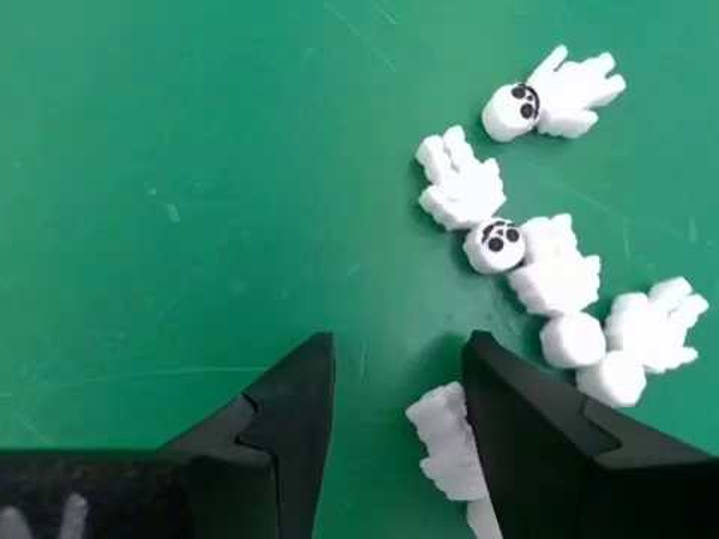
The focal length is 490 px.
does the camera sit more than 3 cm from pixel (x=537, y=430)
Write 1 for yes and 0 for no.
1
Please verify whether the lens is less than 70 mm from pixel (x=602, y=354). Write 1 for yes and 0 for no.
0
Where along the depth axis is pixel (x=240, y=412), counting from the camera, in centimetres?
7 cm
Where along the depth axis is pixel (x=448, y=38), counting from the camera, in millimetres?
115 mm
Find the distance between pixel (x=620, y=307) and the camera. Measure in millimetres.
109 mm
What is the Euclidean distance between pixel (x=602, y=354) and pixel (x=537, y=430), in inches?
2 in
